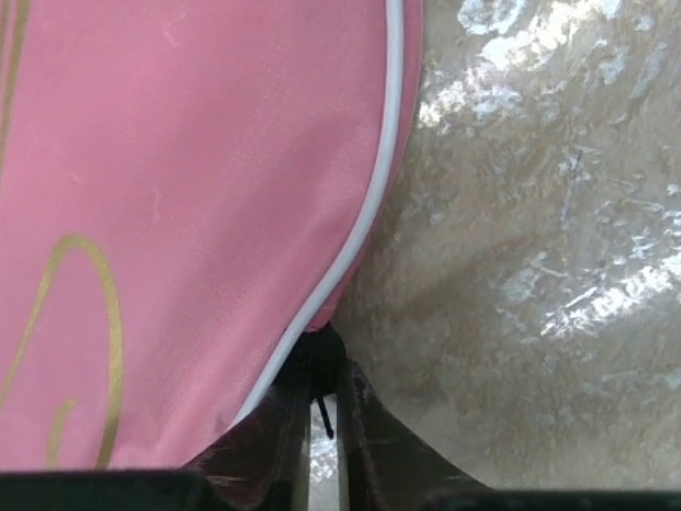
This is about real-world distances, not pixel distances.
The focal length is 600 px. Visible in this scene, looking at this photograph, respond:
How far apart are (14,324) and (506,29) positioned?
15.5 centimetres

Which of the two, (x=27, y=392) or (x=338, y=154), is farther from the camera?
(x=27, y=392)

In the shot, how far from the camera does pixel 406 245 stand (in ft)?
0.467

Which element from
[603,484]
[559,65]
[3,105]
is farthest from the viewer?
[3,105]

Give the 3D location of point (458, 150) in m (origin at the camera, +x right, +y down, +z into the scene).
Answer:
(0.027, -0.024, 0.137)

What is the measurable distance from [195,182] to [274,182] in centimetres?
2.1

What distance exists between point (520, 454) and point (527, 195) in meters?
0.063

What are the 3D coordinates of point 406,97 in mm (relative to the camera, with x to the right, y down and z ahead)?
(15, -35, 134)

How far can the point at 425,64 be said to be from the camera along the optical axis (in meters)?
0.136

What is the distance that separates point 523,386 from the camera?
5.58 inches

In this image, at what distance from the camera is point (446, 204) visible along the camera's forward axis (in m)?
0.139

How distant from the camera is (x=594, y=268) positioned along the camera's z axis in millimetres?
135

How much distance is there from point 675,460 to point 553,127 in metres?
0.083

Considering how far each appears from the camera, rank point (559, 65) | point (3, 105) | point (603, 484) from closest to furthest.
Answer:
point (603, 484) → point (559, 65) → point (3, 105)

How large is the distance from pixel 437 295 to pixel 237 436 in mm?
67

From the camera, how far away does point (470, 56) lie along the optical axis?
134 mm

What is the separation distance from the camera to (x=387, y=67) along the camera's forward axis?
0.430ft

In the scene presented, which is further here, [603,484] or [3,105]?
[3,105]

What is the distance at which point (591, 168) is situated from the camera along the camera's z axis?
0.132 m

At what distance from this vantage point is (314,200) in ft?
0.457

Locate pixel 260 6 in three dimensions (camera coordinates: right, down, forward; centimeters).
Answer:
(-1.8, -5.5, 13.7)

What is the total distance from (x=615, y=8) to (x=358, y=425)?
0.100 metres
